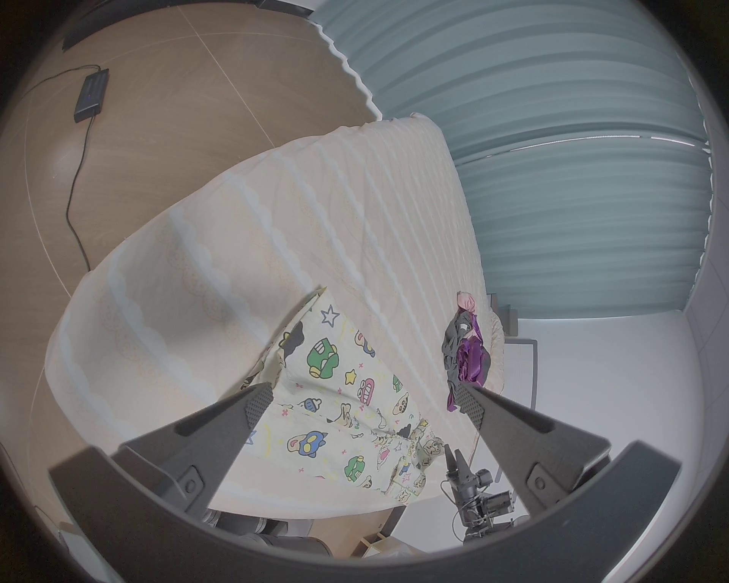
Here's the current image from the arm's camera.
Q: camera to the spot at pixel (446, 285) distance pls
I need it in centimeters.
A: 60.4 cm
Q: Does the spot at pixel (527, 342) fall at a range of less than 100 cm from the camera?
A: No
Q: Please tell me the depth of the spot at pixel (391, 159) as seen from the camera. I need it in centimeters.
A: 40.2 cm
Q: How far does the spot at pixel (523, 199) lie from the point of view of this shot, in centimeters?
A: 108.3 cm
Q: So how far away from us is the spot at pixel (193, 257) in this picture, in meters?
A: 0.137 m
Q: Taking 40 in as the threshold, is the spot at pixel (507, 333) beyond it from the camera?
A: Yes
